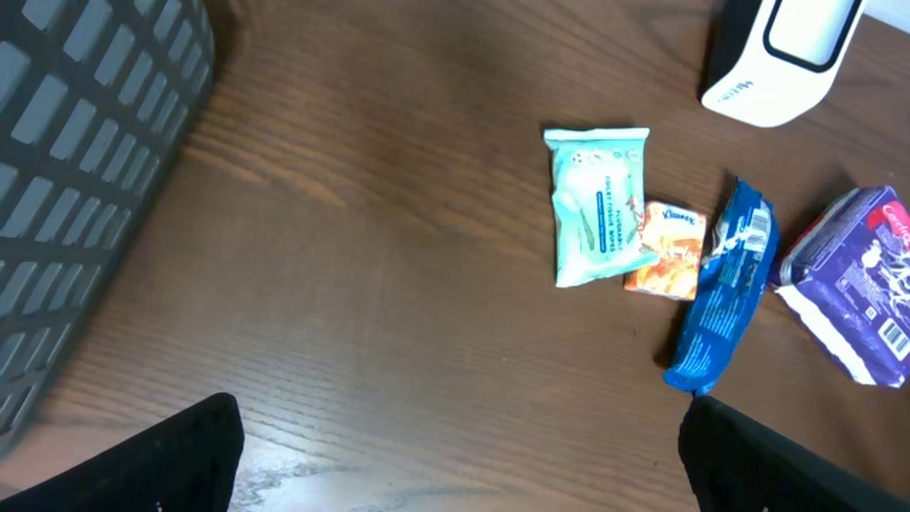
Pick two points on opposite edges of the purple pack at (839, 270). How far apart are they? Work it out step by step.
Actual size ≈ 14.5 cm
Edges: (839, 199), (839, 363)
Apparent size = 363 − 199 = 164 px
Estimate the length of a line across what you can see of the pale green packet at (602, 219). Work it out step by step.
Actual size ≈ 12.3 cm
Edges: (596, 129), (606, 277)
Apparent size = √((606 − 596)² + (277 − 129)²) = 148 px
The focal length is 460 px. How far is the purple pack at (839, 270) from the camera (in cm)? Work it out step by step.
Depth = focal length × actual size ÷ apparent size = 460 × 14.5 ÷ 164 = 40.7 cm
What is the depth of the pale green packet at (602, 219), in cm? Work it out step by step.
Depth = focal length × actual size ÷ apparent size = 460 × 12.3 ÷ 148 = 38.2 cm
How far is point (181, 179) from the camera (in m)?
0.325
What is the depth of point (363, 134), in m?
0.357
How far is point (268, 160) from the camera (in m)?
0.340
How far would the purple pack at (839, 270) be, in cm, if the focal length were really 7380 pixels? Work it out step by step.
Depth = focal length × actual size ÷ apparent size = 7380 × 14.5 ÷ 164 = 652.5 cm
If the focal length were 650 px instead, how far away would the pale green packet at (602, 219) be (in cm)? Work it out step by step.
Depth = focal length × actual size ÷ apparent size = 650 × 12.3 ÷ 148 = 54.0 cm
